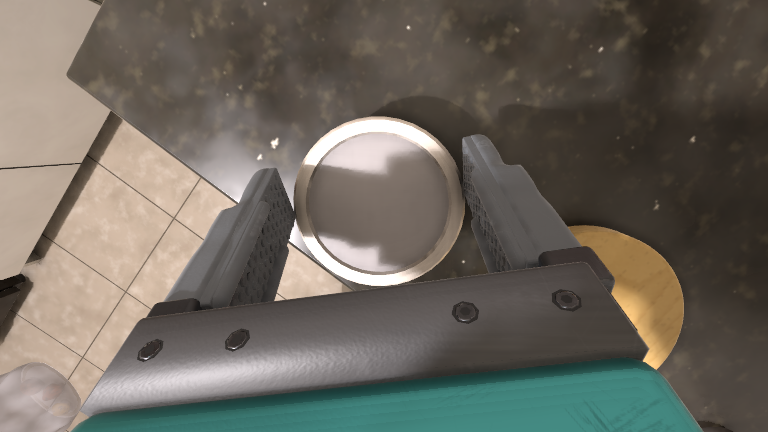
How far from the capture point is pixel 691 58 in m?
0.17

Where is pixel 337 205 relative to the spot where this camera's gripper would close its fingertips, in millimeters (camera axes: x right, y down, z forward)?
(-17, 12, 6)

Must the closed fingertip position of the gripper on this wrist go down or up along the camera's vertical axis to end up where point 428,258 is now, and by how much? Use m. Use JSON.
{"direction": "down", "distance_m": 0.037}

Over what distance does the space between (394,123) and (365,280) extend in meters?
0.07

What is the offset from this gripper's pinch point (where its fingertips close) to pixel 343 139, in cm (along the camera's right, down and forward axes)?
(-1.3, -1.8, -0.2)

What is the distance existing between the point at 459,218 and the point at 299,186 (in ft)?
0.25

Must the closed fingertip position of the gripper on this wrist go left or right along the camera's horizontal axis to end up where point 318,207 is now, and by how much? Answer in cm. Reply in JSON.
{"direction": "left", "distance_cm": 2.6}

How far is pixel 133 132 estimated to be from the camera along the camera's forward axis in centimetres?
109.9

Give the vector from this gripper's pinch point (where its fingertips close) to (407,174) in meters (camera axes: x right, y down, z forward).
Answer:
(0.016, -0.003, 0.002)

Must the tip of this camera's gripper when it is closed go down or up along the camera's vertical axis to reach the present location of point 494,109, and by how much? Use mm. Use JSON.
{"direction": "up", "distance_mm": 41}

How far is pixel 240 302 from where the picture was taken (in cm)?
10.2

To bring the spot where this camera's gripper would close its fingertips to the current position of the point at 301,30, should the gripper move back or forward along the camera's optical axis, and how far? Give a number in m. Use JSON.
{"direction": "forward", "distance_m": 0.025}

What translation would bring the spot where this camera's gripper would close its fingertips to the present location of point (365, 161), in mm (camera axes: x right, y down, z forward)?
(-4, -8, 1)

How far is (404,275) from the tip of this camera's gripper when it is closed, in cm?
4.9

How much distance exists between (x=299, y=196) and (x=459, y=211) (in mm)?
75

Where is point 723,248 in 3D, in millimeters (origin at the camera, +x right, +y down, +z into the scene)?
(195, 19, 193)

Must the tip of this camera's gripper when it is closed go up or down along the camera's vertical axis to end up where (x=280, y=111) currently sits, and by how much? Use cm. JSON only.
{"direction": "up", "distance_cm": 4.2}

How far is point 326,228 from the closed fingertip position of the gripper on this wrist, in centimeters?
3.3

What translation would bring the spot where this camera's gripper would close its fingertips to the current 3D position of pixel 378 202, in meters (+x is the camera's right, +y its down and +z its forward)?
(0.002, 0.010, 0.005)

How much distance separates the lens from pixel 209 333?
6.6 cm
